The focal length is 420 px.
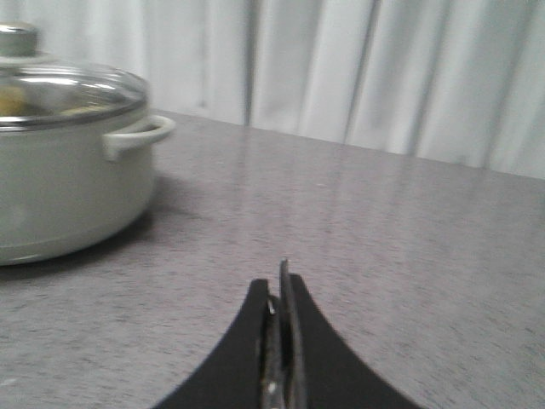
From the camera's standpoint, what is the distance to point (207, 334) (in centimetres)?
32.9

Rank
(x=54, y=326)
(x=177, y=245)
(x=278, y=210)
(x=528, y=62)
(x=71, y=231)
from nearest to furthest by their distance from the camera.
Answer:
(x=54, y=326) → (x=71, y=231) → (x=177, y=245) → (x=278, y=210) → (x=528, y=62)

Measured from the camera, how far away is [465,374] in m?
0.316

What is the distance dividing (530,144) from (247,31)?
1.687 feet

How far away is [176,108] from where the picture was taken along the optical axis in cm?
85.9

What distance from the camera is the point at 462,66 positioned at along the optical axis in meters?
0.664

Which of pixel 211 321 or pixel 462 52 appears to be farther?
pixel 462 52

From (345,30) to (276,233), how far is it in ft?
1.333

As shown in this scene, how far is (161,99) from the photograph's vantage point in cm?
86.1

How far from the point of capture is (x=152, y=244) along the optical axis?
0.432 metres

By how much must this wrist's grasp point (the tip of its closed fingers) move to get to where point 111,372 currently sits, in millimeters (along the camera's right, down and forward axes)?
(-112, 90, 173)

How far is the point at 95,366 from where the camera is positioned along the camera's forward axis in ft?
0.959

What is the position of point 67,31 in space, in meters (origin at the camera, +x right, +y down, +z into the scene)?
(-0.414, -0.333, 0.866)

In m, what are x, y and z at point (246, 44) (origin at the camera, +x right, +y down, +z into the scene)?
(-0.043, -0.273, 0.766)

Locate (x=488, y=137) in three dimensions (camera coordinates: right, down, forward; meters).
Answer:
(0.363, -0.095, 0.704)

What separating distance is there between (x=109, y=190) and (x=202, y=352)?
0.169 meters

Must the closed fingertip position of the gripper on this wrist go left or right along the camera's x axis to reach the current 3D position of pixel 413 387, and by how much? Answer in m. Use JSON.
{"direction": "right", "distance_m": 0.099}

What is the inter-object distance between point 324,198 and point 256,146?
210 millimetres

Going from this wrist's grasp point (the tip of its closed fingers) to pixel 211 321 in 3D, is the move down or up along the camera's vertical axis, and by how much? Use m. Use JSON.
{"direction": "down", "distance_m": 0.071}

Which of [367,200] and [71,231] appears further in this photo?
[367,200]

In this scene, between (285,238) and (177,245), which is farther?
(285,238)

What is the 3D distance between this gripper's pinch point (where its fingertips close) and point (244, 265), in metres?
0.301

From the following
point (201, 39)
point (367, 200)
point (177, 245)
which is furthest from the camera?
point (201, 39)

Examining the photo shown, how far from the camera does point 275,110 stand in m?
0.803

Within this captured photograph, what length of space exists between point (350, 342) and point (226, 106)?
0.586m

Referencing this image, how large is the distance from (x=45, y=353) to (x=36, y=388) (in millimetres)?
31

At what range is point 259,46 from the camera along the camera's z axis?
2.469 feet
